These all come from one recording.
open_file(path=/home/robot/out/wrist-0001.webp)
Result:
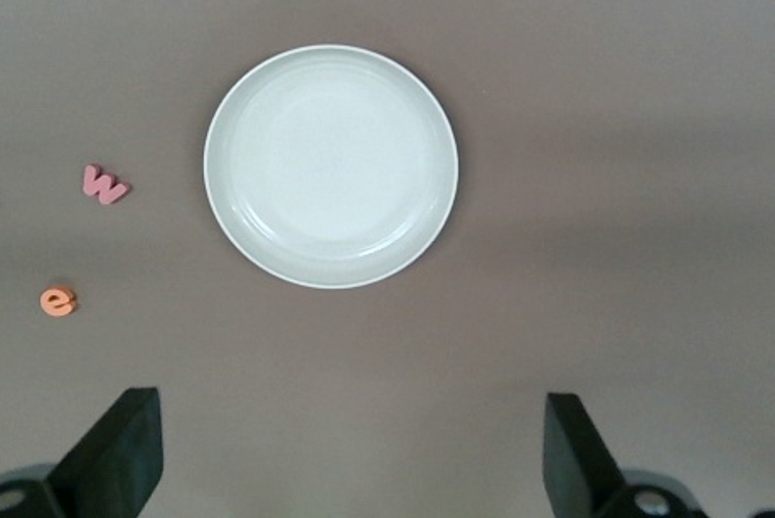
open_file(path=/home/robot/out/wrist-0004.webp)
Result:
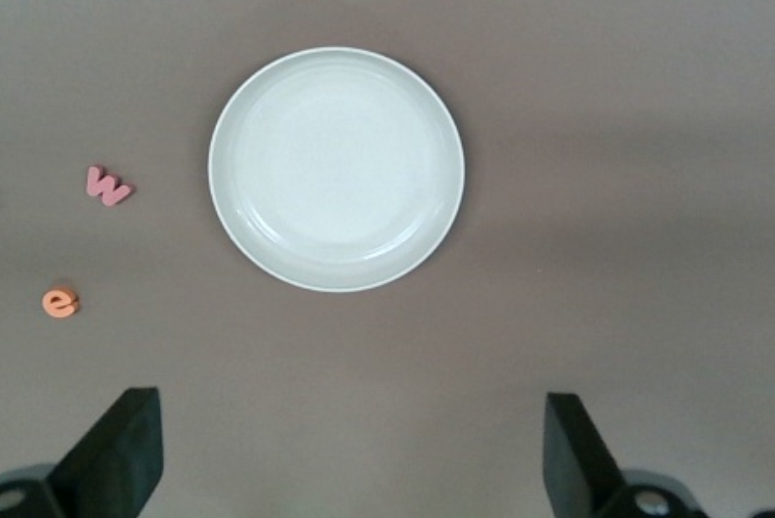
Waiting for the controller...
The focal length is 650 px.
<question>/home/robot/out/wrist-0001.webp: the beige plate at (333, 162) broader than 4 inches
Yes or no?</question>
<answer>yes</answer>
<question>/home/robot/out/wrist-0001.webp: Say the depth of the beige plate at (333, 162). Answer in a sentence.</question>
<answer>Its depth is about 20.8 inches.</answer>
